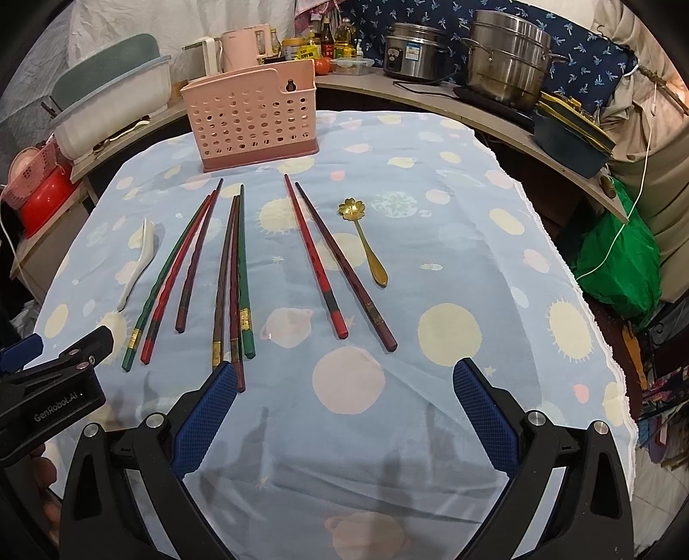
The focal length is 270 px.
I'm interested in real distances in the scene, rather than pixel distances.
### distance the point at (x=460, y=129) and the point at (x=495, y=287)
15.7 in

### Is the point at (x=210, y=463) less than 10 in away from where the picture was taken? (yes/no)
Yes

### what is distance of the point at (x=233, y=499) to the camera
4.7 in

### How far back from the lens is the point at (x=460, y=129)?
17.0 in

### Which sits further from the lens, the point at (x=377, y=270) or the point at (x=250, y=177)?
The point at (x=250, y=177)

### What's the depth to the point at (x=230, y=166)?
13.8 in

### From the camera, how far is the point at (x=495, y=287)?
8.4 in

